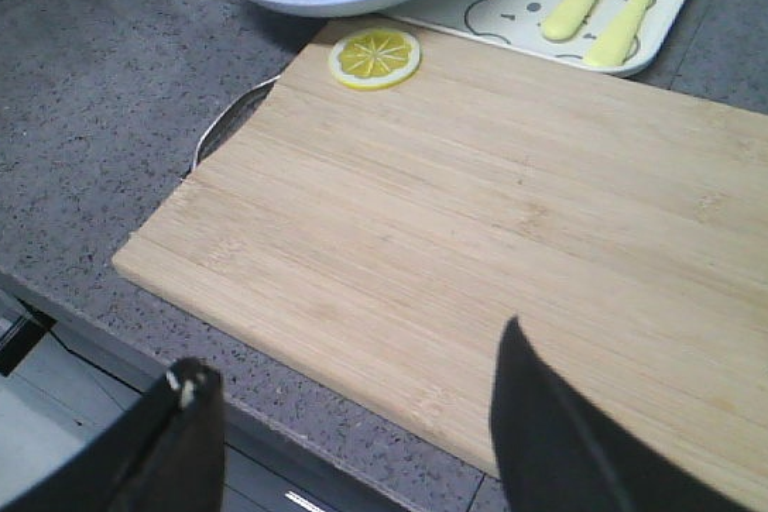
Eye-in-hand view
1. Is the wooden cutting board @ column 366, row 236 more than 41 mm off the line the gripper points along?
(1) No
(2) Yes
(2)
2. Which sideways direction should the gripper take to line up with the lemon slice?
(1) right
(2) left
(1)
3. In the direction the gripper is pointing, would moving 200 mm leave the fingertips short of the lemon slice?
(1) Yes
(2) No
(1)
